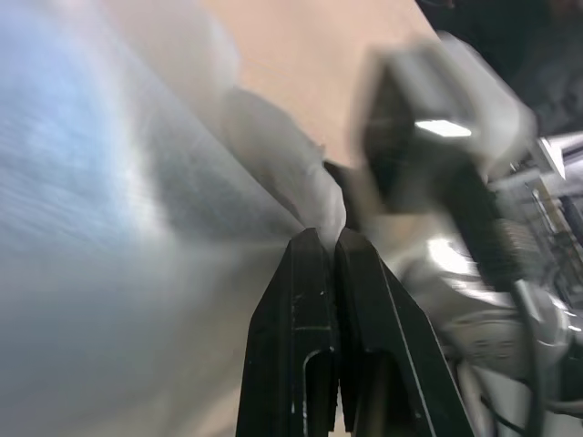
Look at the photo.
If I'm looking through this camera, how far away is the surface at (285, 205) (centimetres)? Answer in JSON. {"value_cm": 10.1}
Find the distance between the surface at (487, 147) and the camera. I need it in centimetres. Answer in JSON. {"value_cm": 9.2}
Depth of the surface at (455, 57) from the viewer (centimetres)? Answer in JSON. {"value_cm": 10.6}
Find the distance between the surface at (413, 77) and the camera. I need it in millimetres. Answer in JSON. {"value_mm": 99}
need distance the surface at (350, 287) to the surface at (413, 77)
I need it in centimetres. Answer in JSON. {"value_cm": 6.4}
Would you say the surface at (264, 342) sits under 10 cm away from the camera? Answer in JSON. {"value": true}
